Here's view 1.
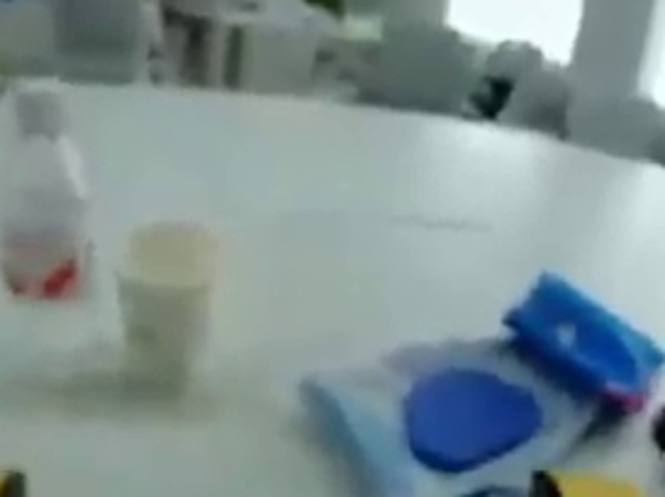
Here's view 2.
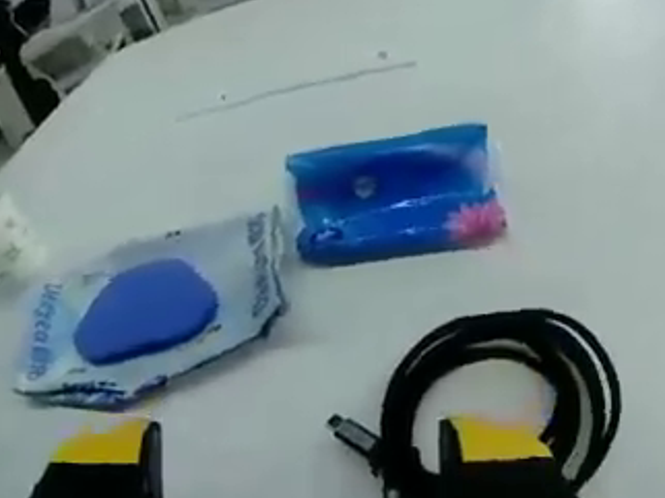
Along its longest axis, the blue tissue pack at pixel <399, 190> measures 0.125 m.
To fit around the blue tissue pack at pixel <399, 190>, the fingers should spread 0.073 m.
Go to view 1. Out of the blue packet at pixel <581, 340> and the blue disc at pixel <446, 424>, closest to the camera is the blue disc.
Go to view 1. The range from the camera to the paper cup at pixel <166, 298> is 0.274 m.
